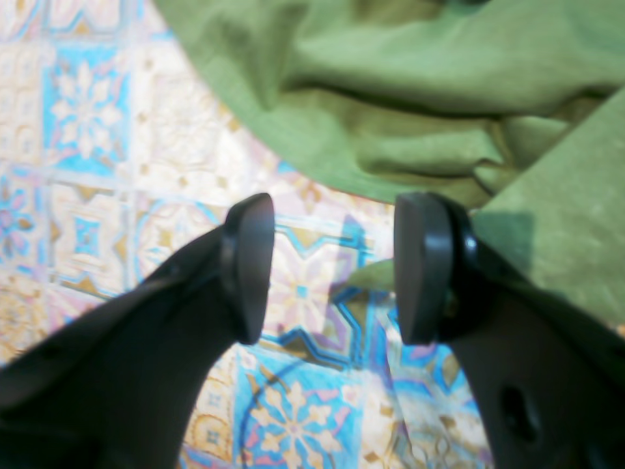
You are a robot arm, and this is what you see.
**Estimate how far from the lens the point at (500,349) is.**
74 mm

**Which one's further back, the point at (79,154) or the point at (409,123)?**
the point at (79,154)

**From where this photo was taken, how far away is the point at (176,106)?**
236 mm

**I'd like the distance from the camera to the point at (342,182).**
196 mm

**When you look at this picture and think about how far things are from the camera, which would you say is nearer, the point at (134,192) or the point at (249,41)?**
the point at (249,41)

